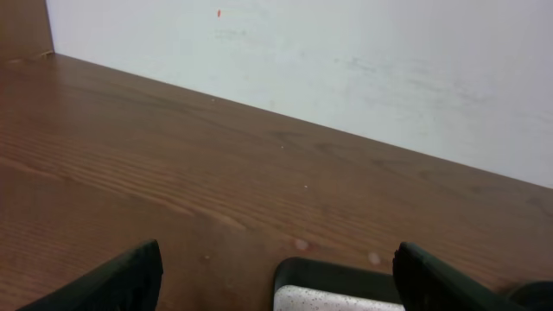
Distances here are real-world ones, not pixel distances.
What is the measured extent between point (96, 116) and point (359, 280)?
437mm

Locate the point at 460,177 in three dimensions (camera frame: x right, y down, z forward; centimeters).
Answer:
(36.8, 4.3, 56.5)

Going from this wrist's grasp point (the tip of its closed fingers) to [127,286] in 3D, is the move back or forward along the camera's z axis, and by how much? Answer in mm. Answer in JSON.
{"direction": "back", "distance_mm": 21}

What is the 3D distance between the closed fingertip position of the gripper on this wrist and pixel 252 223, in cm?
23.7

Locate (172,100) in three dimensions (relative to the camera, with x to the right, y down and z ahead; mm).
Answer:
(-205, -107, 539)

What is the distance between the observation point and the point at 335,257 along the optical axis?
1.028 ft

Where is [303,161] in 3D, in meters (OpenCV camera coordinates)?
(0.041, 0.009, 0.468)

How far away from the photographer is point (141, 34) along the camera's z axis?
22.17 inches

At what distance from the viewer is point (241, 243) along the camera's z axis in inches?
11.74

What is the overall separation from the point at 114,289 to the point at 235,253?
0.740ft

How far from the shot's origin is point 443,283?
0.07m

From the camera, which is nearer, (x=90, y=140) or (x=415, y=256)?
(x=415, y=256)

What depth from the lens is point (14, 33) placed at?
1.698 feet

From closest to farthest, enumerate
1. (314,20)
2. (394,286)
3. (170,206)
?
(394,286), (170,206), (314,20)

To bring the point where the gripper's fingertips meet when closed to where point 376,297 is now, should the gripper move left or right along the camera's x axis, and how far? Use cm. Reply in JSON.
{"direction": "right", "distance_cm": 9.3}

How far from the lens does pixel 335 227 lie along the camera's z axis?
353 millimetres

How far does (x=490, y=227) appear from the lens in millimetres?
439

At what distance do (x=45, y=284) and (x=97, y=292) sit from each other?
221 millimetres

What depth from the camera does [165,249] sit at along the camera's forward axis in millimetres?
269

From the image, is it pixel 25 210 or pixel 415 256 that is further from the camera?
pixel 25 210

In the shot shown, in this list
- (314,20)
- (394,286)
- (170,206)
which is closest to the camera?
(394,286)

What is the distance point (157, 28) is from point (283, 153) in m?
0.36

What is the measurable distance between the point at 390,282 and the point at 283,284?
10.0cm

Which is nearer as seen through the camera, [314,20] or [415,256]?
[415,256]

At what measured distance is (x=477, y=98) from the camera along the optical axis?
0.55 meters

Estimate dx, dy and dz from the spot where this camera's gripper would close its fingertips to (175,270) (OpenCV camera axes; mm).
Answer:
(-92, 70, 158)

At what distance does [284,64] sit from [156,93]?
0.848 ft
